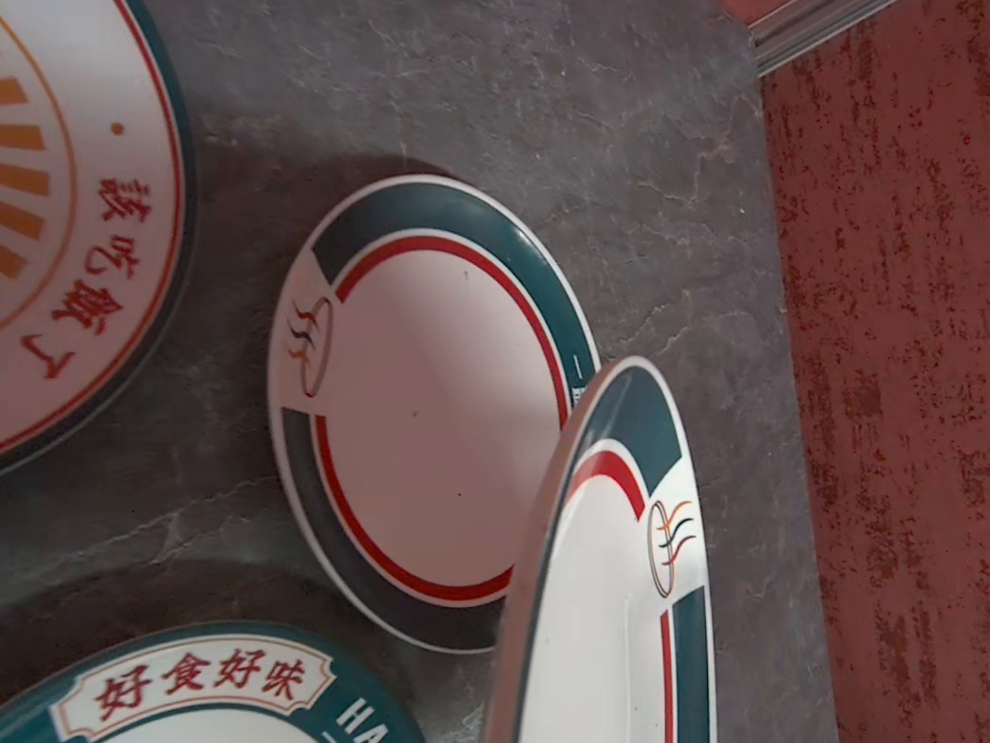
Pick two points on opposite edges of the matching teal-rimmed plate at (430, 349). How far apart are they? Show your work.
Physical size ≈ 17.1 cm
Edge pixels: (341, 588), (489, 197)
Size in the image = √((489 − 341)² + (588 − 197)²) = 418 px
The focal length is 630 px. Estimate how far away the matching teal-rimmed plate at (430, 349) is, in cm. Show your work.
Depth = focal length × physical size ÷ size in the image = 630 × 17.1 ÷ 418 = 25.8 cm
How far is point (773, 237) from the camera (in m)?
0.549
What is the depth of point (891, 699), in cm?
56.9
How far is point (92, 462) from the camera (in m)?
0.180
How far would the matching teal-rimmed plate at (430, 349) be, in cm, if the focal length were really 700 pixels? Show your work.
Depth = focal length × physical size ÷ size in the image = 700 × 17.1 ÷ 418 = 28.6 cm
